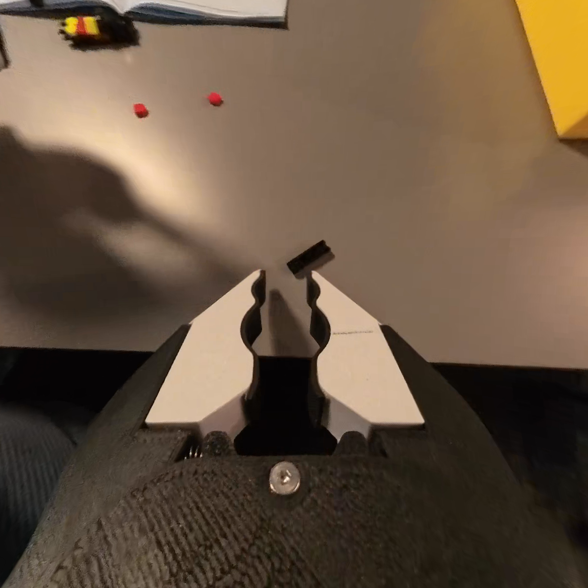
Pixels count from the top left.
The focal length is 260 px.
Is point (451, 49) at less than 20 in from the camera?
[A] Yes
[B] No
[A]

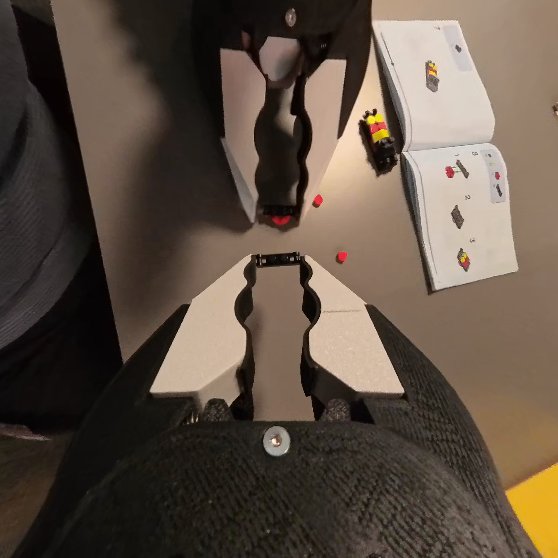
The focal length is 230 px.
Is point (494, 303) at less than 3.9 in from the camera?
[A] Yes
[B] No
[B]

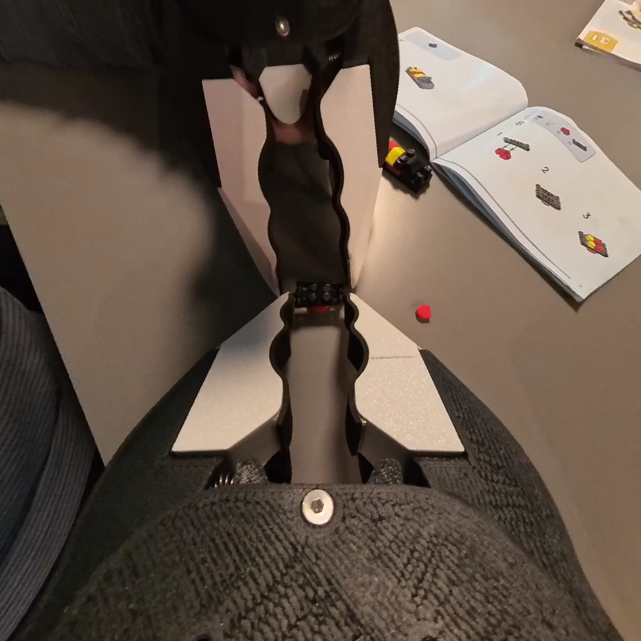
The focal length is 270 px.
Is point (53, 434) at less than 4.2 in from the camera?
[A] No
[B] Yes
[A]

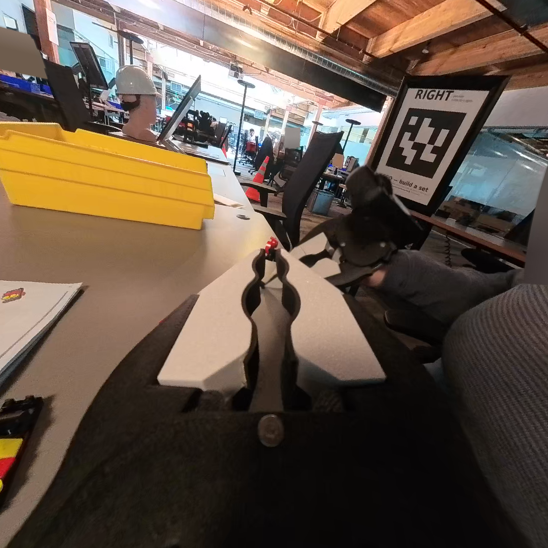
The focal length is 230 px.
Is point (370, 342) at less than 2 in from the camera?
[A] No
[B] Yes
[A]

